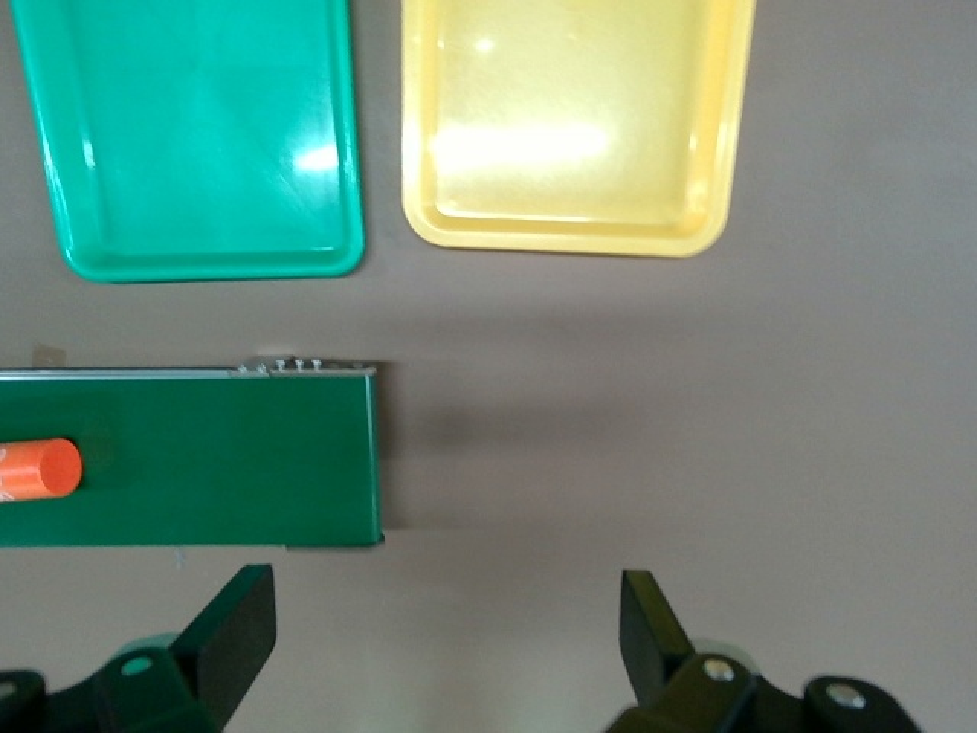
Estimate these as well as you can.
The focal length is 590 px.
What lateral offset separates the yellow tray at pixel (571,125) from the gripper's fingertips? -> 80 mm right
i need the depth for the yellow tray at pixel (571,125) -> ~487 mm
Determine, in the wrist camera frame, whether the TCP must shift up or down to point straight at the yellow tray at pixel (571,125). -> Up
